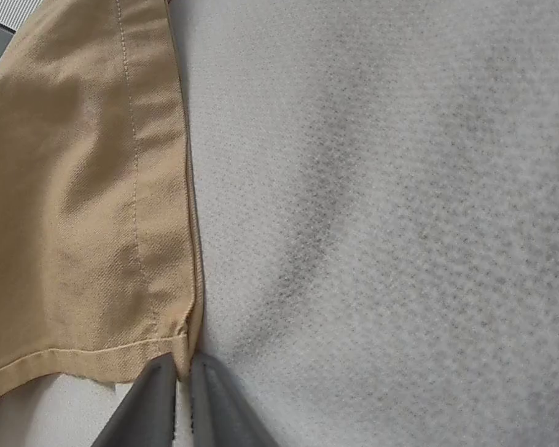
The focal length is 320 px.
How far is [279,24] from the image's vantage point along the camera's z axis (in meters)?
0.088

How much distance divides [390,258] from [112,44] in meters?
0.130

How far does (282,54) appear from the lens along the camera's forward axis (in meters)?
0.085

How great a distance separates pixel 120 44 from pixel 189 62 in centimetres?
3.4

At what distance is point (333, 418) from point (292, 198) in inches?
1.87

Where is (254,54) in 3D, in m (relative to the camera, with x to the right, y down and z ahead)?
(-0.006, -0.052, 0.091)

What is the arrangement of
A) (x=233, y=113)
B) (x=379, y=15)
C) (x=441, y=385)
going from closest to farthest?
1. (x=441, y=385)
2. (x=379, y=15)
3. (x=233, y=113)

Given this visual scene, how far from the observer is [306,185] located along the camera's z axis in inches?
2.96

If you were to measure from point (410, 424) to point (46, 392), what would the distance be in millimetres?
151

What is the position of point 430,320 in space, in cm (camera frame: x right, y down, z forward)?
(2.5, 1.6, 5.1)

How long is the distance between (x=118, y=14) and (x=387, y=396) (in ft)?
0.526

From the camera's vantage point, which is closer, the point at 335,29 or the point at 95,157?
the point at 335,29

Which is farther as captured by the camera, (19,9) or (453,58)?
(19,9)

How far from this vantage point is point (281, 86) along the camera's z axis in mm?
84

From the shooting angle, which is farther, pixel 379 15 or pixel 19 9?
pixel 19 9

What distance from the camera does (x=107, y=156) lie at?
0.334 feet

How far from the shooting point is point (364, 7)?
2.89 inches

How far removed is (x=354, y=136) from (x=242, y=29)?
0.199 ft

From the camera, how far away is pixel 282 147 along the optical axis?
81 millimetres

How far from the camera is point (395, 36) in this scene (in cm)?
6.7

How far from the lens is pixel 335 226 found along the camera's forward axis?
0.225 ft

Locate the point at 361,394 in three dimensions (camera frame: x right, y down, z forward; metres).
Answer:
(0.016, 0.030, 0.056)

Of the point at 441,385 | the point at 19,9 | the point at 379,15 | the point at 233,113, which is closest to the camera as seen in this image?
the point at 441,385
